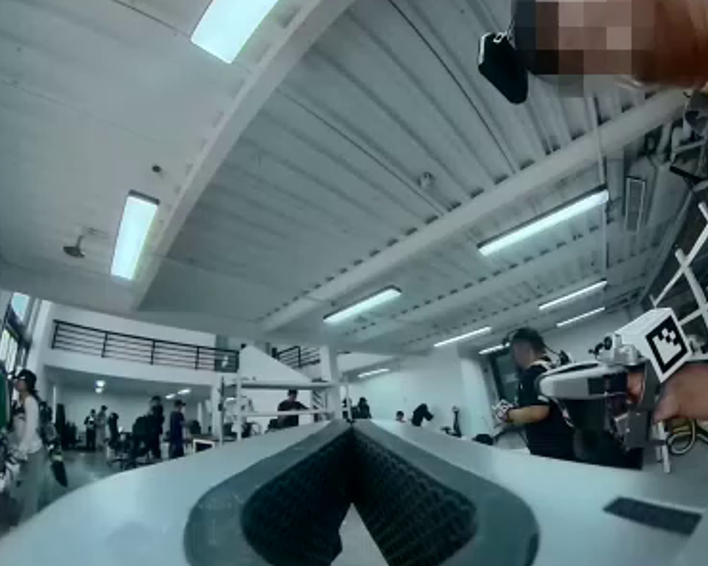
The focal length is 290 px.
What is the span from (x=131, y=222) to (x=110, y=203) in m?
0.581

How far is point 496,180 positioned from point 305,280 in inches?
90.80

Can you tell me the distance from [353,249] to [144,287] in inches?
91.15

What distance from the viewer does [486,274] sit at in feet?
12.717

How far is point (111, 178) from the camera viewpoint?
1.649 meters

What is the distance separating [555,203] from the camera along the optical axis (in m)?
2.557

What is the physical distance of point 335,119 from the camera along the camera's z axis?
161.6 cm

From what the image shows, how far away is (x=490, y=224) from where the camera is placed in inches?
110.83

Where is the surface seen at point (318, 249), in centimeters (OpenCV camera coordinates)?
(-35.5, -33.8, 288.2)

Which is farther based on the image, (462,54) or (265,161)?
(265,161)

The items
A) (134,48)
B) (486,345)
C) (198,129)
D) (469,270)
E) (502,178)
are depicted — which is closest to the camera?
(134,48)

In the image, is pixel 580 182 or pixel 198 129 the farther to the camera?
pixel 580 182

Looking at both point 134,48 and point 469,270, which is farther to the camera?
point 469,270

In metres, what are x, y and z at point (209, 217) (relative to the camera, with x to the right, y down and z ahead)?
(-1.207, -0.553, 2.234)

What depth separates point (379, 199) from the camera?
232.4cm

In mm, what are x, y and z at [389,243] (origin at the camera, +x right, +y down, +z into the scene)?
(364, -403, 2936)

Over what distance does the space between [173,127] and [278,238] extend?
1.348 meters

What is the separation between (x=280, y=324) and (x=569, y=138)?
3949mm

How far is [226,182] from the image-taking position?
193.9 cm

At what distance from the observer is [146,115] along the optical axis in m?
1.325

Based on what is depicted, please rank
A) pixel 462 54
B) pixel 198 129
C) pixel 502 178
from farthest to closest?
pixel 502 178
pixel 198 129
pixel 462 54

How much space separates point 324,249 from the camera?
9.499 feet

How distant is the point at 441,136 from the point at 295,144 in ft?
3.212
